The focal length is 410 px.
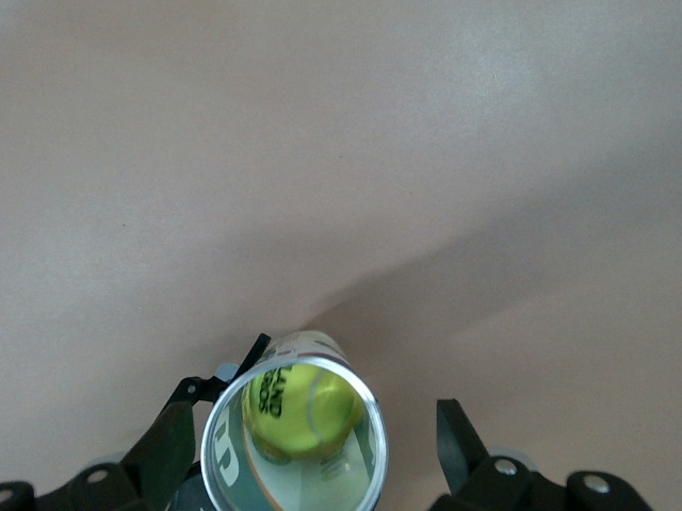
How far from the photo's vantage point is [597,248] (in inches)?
13.97

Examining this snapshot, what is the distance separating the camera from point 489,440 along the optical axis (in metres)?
0.398

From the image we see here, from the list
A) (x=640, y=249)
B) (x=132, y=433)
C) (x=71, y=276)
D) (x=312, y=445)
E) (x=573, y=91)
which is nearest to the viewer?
(x=312, y=445)

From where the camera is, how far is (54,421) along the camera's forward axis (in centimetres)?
41.7

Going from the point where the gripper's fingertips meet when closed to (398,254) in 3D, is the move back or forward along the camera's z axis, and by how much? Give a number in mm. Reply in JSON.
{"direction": "forward", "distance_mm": 202}

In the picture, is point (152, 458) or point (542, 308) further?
point (542, 308)

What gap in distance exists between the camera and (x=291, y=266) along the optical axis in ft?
1.221

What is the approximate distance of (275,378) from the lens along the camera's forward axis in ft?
0.838

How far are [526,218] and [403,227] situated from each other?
106 mm

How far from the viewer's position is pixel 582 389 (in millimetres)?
382

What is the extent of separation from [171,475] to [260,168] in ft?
0.890

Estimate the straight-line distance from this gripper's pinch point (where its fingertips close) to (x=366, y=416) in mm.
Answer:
100

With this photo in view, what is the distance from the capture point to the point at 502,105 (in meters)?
0.336

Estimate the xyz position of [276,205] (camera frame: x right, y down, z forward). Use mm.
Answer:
(-59, -45, 362)

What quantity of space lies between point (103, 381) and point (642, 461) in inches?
20.89

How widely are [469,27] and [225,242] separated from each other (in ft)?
0.890

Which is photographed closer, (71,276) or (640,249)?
(640,249)

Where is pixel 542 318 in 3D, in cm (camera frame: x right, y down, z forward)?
(18.0, 5.6, 37.0)

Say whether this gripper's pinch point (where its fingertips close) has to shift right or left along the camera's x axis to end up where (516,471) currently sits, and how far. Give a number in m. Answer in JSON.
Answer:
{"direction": "right", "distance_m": 0.054}

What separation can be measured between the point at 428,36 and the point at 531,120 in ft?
0.354

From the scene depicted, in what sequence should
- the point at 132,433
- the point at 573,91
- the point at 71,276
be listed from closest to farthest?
1. the point at 573,91
2. the point at 71,276
3. the point at 132,433

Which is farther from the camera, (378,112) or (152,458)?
(378,112)

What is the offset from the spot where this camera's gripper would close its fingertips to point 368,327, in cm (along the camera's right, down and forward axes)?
(3.4, 0.5, 21.6)

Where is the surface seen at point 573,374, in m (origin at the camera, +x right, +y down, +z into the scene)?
(0.214, 0.109, 0.379)

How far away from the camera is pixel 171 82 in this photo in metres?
0.346

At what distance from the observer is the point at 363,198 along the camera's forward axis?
357mm
